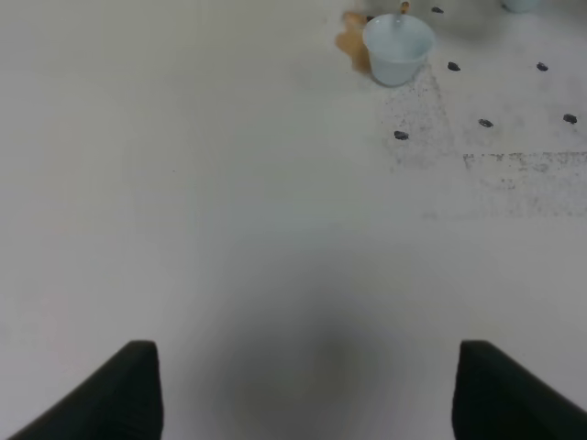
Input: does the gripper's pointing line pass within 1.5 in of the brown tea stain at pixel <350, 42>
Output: nope
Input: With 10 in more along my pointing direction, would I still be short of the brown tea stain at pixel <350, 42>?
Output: yep
